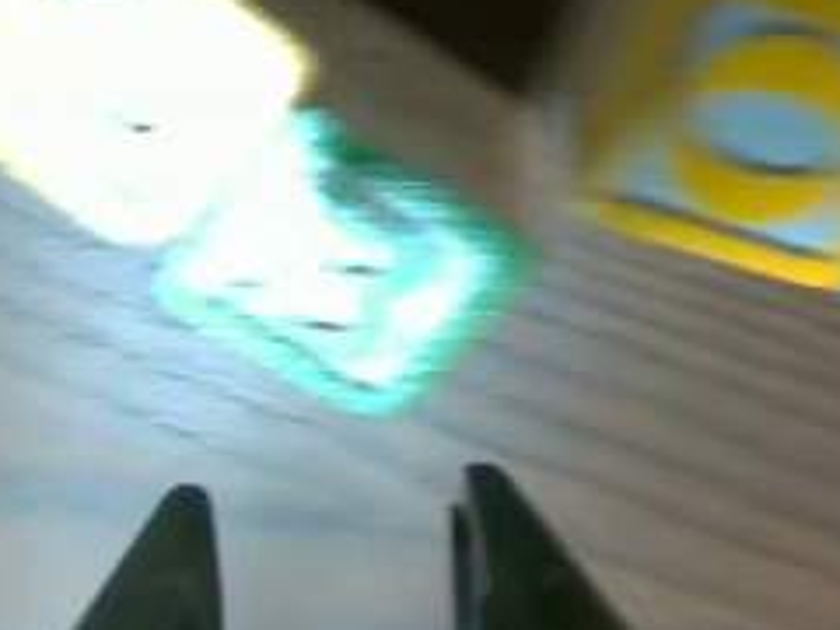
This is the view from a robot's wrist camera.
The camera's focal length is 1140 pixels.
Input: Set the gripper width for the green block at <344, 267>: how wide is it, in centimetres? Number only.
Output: 2.9
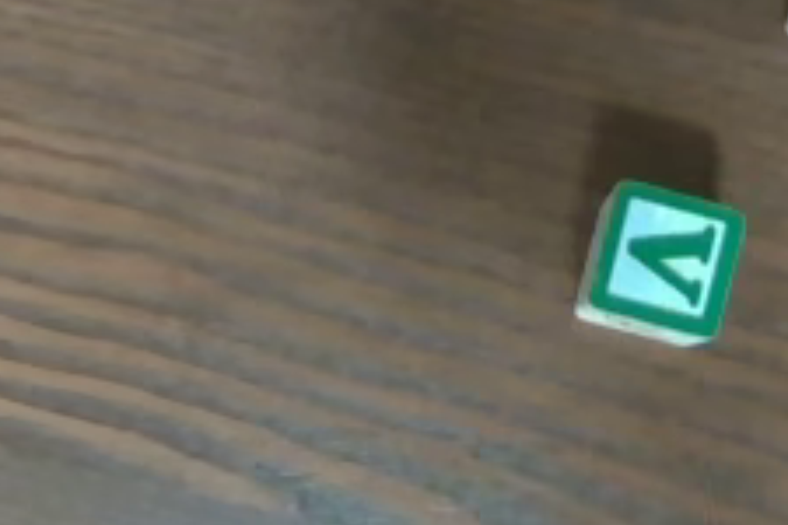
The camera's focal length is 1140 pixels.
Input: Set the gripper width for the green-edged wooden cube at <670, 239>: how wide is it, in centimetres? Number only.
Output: 3.2
